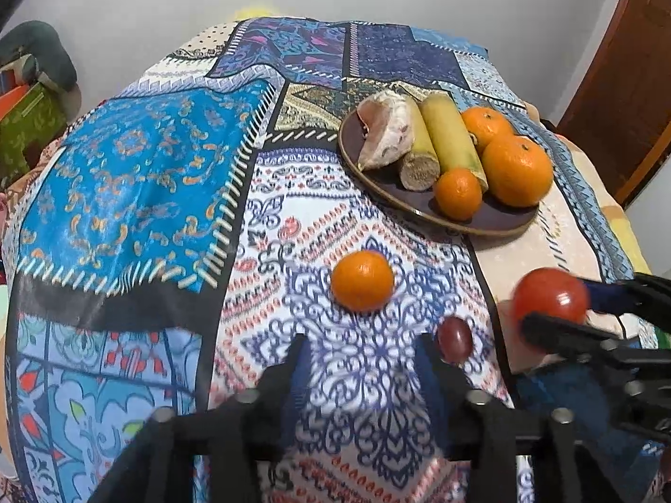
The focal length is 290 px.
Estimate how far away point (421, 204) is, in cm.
21.3
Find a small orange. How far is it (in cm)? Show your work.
Position in the image: (362, 283)
Edges: (330, 281), (394, 281)
Span in pixels = 394 − 330 = 64 px
Physical span ≈ 3.4 cm
Depth = focal length × physical span / span in pixels = 290 × 3.4 / 64 = 15.4 cm
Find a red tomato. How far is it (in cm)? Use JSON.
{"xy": [549, 291], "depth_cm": 12.5}
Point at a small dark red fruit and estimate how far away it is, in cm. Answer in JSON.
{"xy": [454, 334], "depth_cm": 15.2}
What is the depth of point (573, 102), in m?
1.480
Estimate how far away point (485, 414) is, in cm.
6.8
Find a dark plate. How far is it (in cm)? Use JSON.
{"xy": [494, 218], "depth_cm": 22.0}
